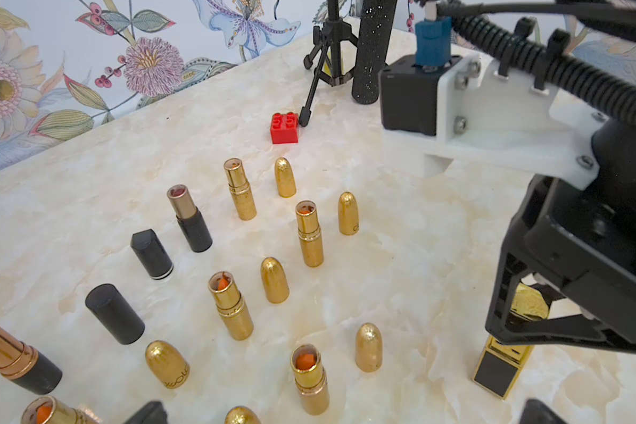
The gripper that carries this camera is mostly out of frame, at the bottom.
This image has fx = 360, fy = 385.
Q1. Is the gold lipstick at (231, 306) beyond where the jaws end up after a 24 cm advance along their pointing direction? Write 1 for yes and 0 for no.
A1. 0

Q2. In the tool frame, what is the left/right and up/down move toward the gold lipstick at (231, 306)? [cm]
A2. You'd move 7.8 cm left and 7.3 cm down.

